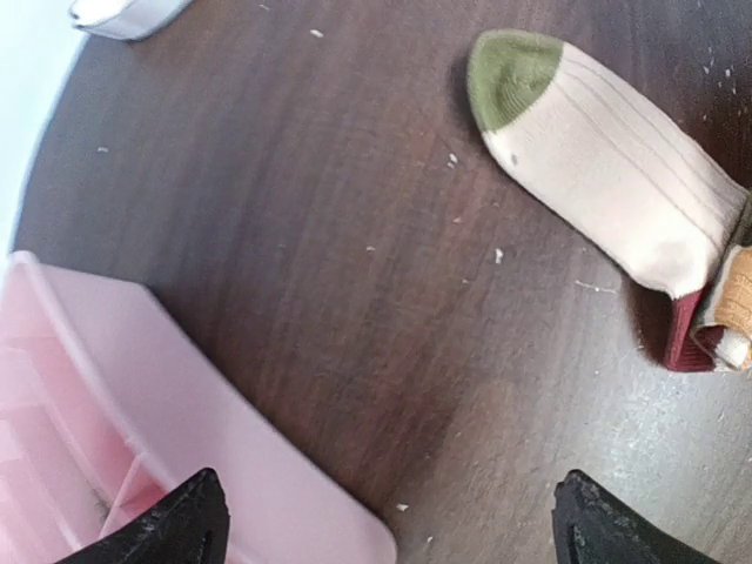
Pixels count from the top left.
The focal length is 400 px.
In the camera view, which horizontal direction from the gripper is the striped sock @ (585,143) in?
A. right
B. left

A

Is the gripper to the left or right of the pink tray @ (115,408) in the image?
A. right
B. left

A

in the picture, is the pink tray @ (115,408) down or up relative to the striped sock?
A. up
B. down

B

fingertips past the striped sock after moving the gripper 2 inches forward?
A. Yes
B. No

B

